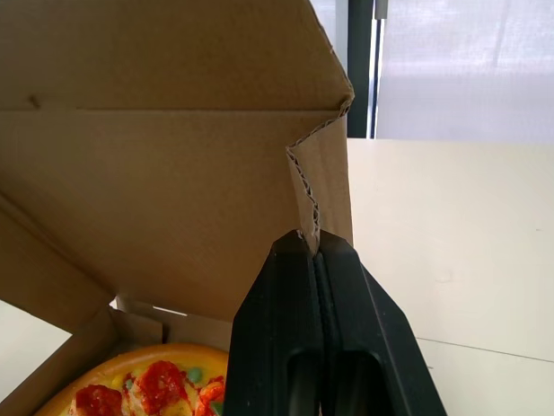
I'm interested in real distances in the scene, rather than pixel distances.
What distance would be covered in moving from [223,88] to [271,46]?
0.02m

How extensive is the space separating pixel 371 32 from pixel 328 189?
67.1 centimetres

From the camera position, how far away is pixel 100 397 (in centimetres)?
21.8

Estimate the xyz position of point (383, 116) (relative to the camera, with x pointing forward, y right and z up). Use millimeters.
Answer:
(741, 226, 194)

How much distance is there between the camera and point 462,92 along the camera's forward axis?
2.189 ft

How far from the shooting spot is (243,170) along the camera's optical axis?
0.11 metres

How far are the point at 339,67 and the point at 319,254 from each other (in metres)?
0.04

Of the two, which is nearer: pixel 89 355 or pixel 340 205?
pixel 340 205

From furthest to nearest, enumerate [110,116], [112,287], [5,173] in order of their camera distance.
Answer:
[112,287] → [5,173] → [110,116]

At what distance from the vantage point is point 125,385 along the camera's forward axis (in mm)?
228

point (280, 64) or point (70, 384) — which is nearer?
point (280, 64)

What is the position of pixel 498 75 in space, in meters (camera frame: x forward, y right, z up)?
(0.632, 0.405, 0.243)

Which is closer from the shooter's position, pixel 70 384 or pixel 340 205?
pixel 340 205

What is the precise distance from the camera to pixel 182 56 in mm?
86

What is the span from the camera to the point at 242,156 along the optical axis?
0.356ft

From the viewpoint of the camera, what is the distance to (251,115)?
3.73 inches

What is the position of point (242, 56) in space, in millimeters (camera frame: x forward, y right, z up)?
(81, -8, 35)

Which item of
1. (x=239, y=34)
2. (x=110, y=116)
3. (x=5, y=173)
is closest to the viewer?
(x=239, y=34)

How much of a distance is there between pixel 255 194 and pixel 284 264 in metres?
0.05

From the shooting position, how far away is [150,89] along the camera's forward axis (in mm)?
100

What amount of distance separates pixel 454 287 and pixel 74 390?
0.997 feet

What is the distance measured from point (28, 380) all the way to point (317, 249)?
0.784 ft

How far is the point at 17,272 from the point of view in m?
0.21
